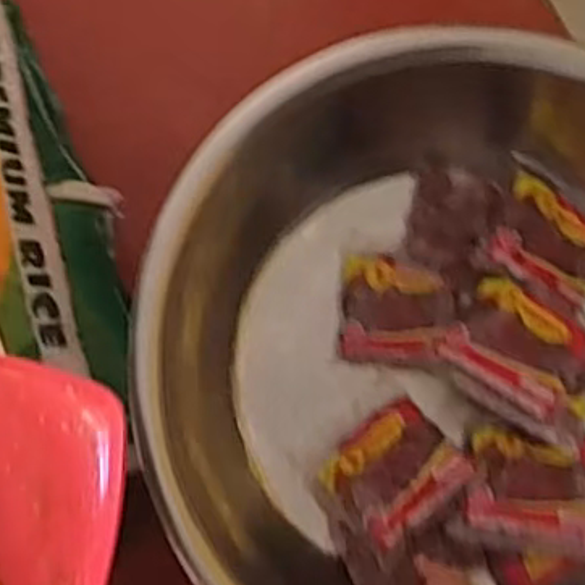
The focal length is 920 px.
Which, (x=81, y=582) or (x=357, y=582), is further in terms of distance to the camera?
(x=357, y=582)

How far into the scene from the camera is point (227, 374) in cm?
95.4

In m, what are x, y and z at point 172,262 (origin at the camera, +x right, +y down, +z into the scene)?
(-0.107, -0.027, 0.816)

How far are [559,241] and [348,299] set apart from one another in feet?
0.757

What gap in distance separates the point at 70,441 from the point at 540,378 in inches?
21.49

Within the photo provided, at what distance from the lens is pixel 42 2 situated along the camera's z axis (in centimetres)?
222.8

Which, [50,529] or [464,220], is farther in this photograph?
[464,220]

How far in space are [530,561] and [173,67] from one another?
160.1 cm

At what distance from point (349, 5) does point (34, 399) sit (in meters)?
1.535

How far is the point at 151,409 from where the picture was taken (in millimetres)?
805

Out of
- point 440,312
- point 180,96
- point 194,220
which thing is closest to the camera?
point 194,220

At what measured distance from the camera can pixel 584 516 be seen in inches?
36.07

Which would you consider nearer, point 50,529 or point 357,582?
point 50,529

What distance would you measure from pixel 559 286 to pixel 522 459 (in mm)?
184

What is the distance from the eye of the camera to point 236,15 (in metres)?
2.098

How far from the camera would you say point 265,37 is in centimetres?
208.1

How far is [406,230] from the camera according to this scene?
101.7 cm

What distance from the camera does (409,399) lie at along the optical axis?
986mm

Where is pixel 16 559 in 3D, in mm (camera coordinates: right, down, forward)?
(-157, 151, 538)

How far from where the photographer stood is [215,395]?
93.1 centimetres

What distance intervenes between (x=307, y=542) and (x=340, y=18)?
4.317ft

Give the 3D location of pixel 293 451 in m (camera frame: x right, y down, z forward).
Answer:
(0.000, 0.162, 0.982)

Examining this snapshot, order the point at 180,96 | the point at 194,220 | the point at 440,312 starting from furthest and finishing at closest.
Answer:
1. the point at 180,96
2. the point at 440,312
3. the point at 194,220
